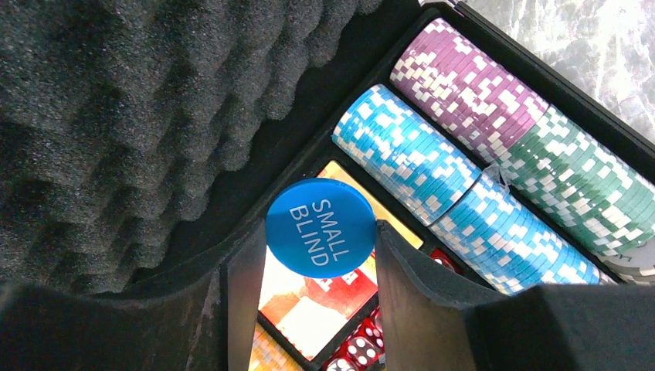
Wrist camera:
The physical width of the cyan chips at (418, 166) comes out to 3.7 centimetres.
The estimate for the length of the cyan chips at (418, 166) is 6.7 centimetres.
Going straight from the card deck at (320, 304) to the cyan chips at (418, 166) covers 9.2 centimetres.
